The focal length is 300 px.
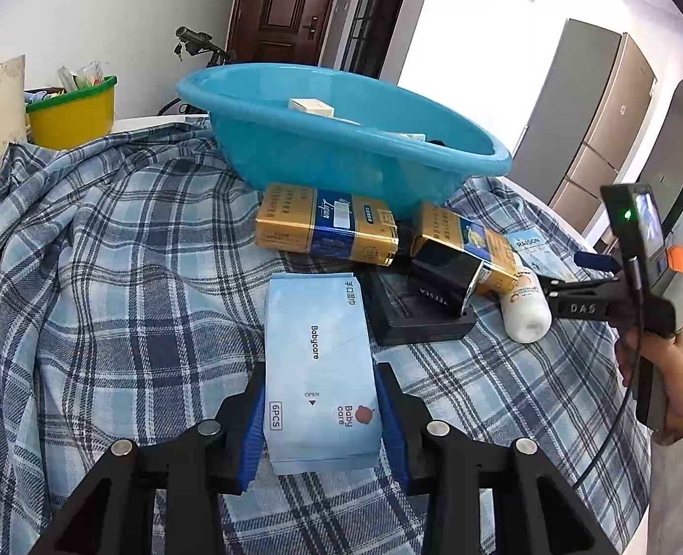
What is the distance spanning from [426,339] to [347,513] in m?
0.115

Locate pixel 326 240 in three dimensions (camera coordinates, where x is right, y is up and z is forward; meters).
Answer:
(-0.009, 0.022, 0.180)

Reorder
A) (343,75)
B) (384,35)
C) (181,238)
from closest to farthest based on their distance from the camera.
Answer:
(181,238), (343,75), (384,35)

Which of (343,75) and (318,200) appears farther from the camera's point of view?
(343,75)

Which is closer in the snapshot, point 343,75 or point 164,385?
point 164,385

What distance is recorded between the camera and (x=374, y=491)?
114 mm

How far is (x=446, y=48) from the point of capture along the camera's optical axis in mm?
1183

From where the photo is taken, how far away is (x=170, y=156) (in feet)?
0.854

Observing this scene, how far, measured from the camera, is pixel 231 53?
0.859 meters

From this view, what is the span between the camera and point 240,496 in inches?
3.84

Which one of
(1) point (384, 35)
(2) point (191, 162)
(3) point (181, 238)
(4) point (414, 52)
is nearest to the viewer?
(3) point (181, 238)

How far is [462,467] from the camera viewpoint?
59 mm

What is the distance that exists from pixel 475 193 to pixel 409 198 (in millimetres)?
164

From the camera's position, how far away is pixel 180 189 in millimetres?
233

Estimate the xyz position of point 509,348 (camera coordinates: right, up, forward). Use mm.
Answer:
(129, -52, 202)

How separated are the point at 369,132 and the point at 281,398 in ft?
0.463

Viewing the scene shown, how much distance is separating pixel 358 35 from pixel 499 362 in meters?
3.130

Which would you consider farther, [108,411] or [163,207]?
[163,207]

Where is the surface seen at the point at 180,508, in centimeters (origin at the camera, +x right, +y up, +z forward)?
(-3.3, -4.8, 4.2)

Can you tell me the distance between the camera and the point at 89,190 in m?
0.178

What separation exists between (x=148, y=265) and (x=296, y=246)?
9.9cm

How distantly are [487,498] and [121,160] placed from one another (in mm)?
390

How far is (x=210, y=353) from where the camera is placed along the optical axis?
142 mm
